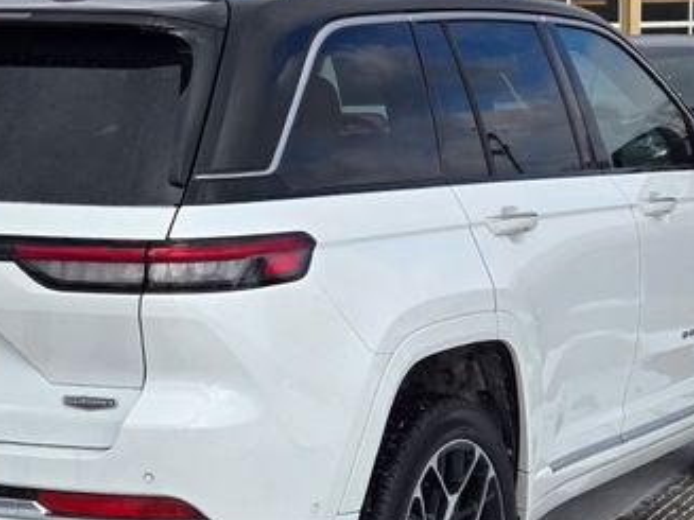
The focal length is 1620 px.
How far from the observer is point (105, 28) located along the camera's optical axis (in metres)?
3.55

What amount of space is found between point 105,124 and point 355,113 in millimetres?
669

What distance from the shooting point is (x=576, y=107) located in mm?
4799

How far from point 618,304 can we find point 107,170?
1.86 m

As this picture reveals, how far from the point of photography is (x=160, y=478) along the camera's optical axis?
3256 mm

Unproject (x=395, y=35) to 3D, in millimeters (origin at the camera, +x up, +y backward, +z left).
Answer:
(569, -4129, -122)

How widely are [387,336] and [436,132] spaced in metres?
0.75

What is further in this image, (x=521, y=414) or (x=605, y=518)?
(x=605, y=518)

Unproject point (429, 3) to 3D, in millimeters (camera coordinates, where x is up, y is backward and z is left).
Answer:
(677, -4315, -217)

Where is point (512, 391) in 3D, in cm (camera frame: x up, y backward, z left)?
(-34, -422, -43)

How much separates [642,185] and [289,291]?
190cm

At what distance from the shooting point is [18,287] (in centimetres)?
329

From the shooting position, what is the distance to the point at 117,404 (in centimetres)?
328

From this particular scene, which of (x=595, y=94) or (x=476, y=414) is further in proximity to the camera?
(x=595, y=94)

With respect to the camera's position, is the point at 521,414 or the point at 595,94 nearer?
the point at 521,414

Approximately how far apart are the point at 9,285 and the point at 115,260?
239mm

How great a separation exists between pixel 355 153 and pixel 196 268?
2.20 feet

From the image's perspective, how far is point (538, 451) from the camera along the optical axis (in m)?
4.29

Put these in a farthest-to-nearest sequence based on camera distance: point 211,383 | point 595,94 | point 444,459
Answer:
point 595,94, point 444,459, point 211,383

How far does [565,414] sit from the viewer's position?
4.45 metres

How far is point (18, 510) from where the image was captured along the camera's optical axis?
131 inches

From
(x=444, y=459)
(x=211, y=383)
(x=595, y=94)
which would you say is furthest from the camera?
(x=595, y=94)

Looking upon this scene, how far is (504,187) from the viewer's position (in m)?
4.24
